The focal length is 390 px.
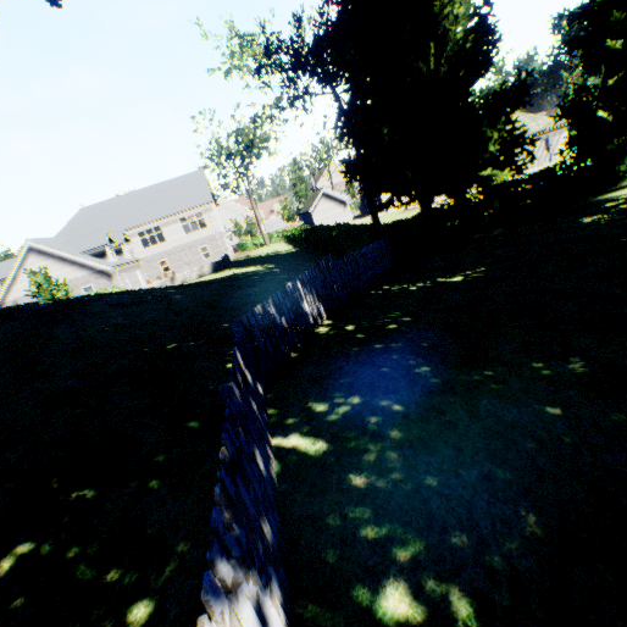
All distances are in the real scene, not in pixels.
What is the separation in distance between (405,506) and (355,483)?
0.57 m

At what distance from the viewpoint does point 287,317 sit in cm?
758

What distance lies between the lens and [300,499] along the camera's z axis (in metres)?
3.70

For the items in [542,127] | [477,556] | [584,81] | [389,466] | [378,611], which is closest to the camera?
[378,611]

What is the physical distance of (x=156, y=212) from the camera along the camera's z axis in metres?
46.4

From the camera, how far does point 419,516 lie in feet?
10.6

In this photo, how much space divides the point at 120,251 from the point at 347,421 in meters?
44.2

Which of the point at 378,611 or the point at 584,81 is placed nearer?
the point at 378,611

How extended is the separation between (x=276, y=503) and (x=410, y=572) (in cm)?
129

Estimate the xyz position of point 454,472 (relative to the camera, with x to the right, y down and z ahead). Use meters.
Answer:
(1.36, 1.53, 3.65)

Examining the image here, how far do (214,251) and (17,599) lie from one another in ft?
152

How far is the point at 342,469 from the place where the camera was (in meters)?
4.00

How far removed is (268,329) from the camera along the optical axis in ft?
22.6

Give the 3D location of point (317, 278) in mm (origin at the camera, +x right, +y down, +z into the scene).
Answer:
(112, -813, 9363)

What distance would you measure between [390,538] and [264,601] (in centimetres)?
137

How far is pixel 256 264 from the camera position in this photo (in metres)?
36.8

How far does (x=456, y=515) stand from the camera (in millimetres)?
3178

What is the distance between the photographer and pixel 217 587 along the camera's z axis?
1.57 meters

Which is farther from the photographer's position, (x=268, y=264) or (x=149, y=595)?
(x=268, y=264)

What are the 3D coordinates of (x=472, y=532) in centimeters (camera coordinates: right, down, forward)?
(128, 177, 303)

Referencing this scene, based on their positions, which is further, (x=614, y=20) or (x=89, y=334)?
(x=614, y=20)

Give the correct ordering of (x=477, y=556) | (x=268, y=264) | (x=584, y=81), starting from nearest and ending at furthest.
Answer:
(x=477, y=556), (x=268, y=264), (x=584, y=81)

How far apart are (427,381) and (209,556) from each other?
4.29m
